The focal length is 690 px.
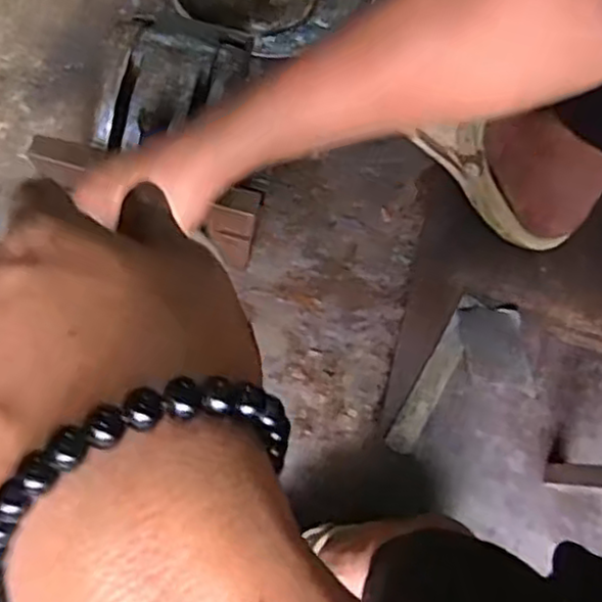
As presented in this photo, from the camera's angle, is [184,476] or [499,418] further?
[499,418]

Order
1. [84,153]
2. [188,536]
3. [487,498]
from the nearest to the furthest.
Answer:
[188,536]
[84,153]
[487,498]

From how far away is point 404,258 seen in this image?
0.744m

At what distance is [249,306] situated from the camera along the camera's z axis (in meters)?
0.709

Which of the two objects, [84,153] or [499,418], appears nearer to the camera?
[84,153]

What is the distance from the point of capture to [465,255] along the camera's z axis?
2.452ft

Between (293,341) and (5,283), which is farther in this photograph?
(293,341)

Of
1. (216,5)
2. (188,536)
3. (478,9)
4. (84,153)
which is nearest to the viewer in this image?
(188,536)

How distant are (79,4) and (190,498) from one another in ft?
2.654

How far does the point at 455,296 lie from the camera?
2.419 ft

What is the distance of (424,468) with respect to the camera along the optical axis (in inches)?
27.32

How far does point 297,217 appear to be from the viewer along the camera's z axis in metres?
0.743

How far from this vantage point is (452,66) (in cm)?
32.4

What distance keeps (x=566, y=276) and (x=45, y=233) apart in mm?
676

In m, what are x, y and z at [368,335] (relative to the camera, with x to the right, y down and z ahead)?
(0.065, 0.030, 0.724)

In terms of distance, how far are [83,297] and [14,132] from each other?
2.143ft

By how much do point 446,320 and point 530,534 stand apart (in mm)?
200

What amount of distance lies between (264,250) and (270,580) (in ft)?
2.014

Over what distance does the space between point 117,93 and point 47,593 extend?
46.2 cm

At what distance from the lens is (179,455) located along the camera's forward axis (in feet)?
0.411

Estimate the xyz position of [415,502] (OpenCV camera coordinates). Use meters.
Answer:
(0.099, 0.175, 0.686)

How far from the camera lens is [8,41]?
746mm

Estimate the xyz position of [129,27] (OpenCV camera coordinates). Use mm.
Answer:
(-142, -228, 529)
